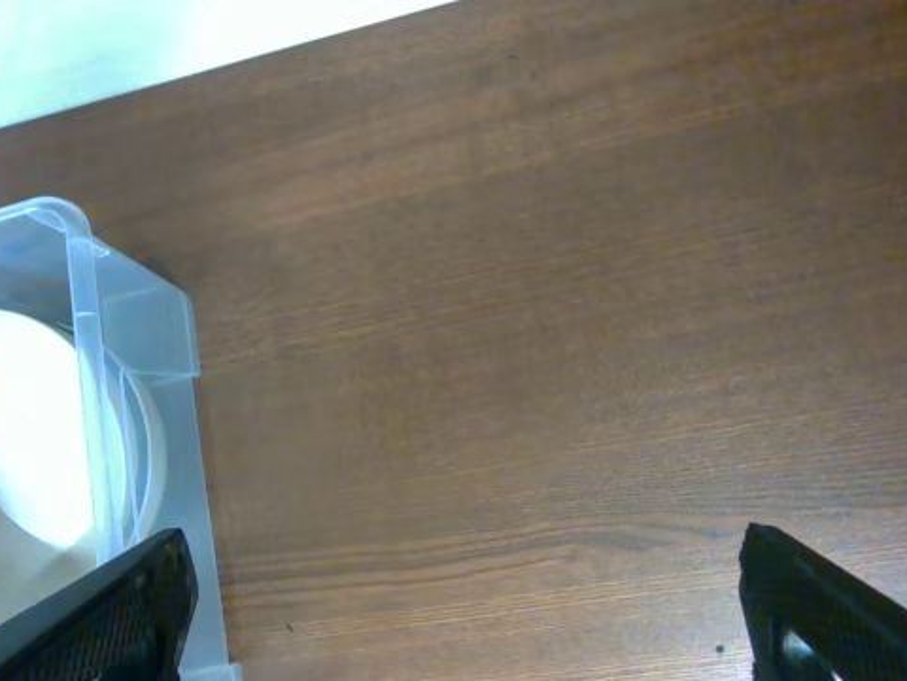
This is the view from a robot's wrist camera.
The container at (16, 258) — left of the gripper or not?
Yes.
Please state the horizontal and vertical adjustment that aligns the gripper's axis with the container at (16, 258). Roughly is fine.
Left by 28 centimetres; down by 4 centimetres.
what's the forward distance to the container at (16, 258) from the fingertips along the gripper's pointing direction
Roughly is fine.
30 centimetres.
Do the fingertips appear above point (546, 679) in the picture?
Yes.
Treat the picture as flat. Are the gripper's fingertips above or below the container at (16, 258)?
Below.
